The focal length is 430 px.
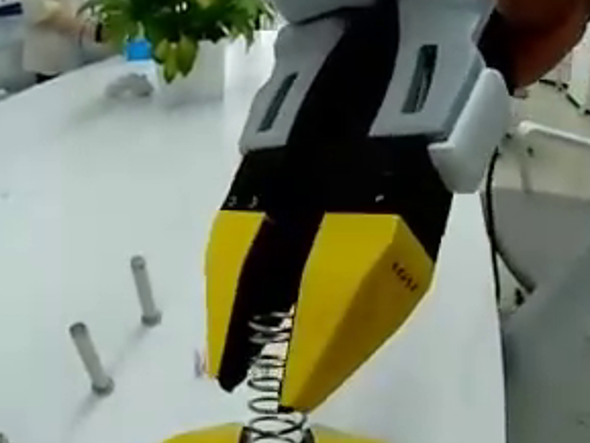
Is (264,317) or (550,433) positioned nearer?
(264,317)

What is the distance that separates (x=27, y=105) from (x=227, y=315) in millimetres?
1097

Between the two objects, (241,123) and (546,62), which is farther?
(241,123)

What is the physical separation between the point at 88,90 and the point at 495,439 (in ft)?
3.668

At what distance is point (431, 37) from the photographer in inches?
4.33

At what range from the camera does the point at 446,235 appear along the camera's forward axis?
0.428 metres

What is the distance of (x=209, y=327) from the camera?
0.110m

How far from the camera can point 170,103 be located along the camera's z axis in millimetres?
831

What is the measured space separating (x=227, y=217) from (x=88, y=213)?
15.82 inches

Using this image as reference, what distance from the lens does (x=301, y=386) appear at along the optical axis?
0.089m

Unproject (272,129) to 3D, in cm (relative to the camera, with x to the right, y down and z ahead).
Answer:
(-0.7, -2.9, 13.3)

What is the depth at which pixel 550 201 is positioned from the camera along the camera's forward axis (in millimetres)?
1092

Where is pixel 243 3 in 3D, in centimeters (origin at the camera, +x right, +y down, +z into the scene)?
(-9.4, -41.2, 73.7)

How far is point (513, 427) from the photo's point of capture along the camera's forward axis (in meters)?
0.249

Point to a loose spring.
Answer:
[276,415]

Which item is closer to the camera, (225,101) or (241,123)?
(241,123)

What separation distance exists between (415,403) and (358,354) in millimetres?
198

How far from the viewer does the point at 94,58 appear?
1417mm
